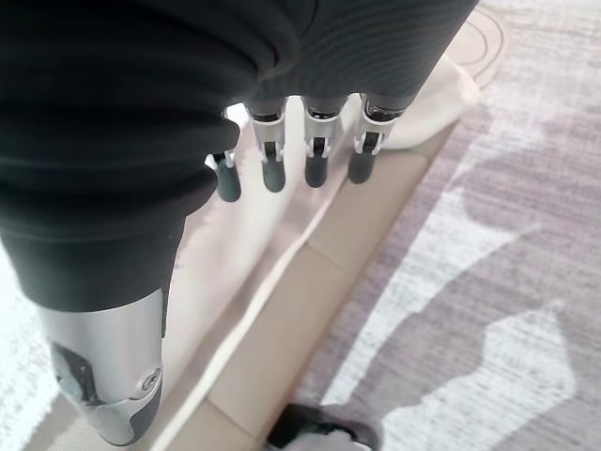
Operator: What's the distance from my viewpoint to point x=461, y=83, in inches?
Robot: 18.5
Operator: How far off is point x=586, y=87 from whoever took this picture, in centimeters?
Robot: 68.3
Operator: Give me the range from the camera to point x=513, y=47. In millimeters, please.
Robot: 773
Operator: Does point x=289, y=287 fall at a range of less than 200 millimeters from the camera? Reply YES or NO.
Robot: NO
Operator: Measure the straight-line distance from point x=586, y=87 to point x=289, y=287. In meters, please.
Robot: 0.862
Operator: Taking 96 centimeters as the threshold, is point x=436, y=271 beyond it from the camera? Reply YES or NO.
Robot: NO
